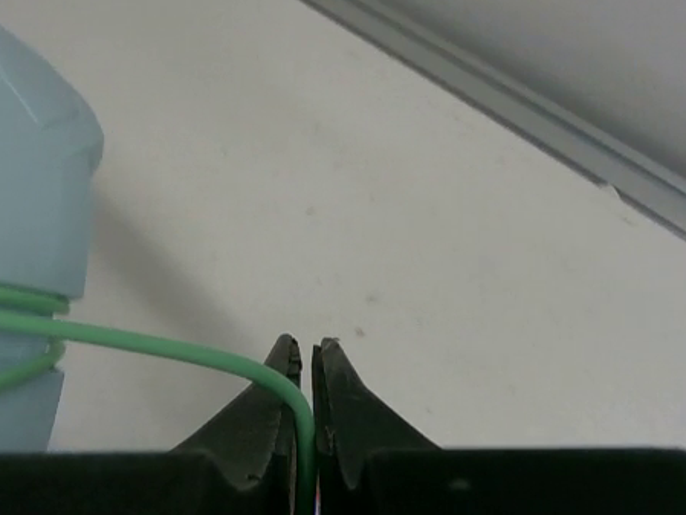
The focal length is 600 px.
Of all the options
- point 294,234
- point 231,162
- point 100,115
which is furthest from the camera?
point 100,115

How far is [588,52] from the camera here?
47.6 cm

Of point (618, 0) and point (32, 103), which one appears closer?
point (32, 103)

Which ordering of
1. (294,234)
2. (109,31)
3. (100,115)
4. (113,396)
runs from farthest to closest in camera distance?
1. (109,31)
2. (100,115)
3. (294,234)
4. (113,396)

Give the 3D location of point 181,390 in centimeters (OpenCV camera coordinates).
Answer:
(-11.2, 9.2, 41.1)

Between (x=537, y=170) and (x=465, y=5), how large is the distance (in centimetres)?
17.6

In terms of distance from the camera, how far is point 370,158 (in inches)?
19.05

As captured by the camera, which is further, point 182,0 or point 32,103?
point 182,0

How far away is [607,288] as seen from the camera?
41.8cm

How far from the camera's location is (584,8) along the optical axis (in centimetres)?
45.3

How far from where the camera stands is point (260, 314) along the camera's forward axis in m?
0.43

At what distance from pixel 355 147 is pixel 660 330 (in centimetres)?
25.7

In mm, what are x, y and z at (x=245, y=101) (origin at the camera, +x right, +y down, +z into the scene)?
(-86, -136, 523)

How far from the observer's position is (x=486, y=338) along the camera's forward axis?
40.9 centimetres

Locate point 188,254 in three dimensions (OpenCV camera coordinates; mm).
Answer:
(-119, -2, 459)

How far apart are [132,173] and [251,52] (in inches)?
6.22

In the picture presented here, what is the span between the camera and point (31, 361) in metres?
0.12

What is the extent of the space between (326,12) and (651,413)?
1.429 ft

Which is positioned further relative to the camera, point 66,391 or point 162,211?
point 162,211

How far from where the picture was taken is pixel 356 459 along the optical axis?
7.6 centimetres

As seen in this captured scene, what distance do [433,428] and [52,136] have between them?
311mm

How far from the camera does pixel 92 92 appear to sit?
0.54 metres

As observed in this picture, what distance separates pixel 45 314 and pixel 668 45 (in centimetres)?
44.8
